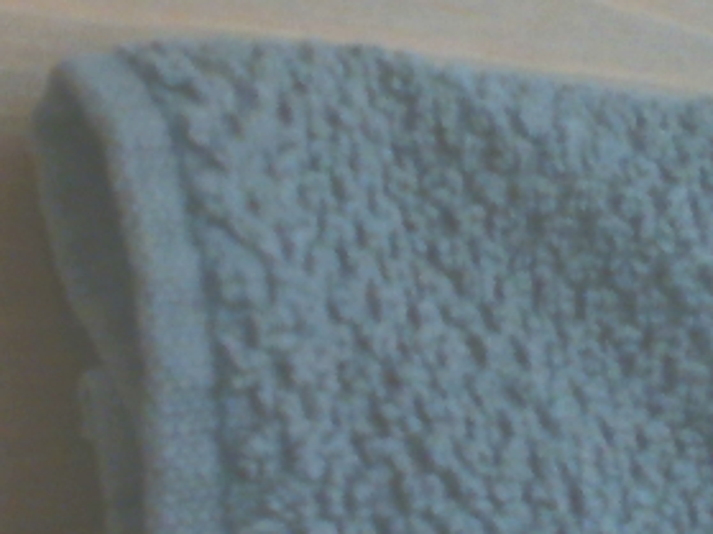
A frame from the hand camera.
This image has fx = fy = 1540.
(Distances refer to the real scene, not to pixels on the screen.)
Input: how far between point column 540, row 93 and point column 215, row 172
Round it. Spell it out.
Output: five centimetres
Input: Camera-to-point column 540, row 93 range? Round it. Spell it out.
Output: eighteen centimetres
Input: Estimate the distance from the camera to point column 215, row 172. Round it. Spell it out.
Output: fifteen centimetres
Input: Tell me the distance between point column 693, row 236 and point column 52, row 83. Round it. Spell it out.
Output: eight centimetres
Input: Which is more close to camera, point column 164, row 93 or point column 379, row 19?
Output: point column 164, row 93
